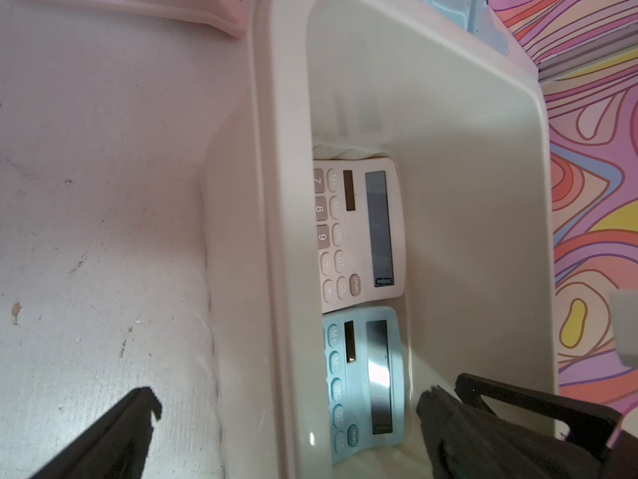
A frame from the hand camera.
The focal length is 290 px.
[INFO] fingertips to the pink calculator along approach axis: 6.3 in
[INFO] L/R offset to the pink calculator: Right by 2.4 in
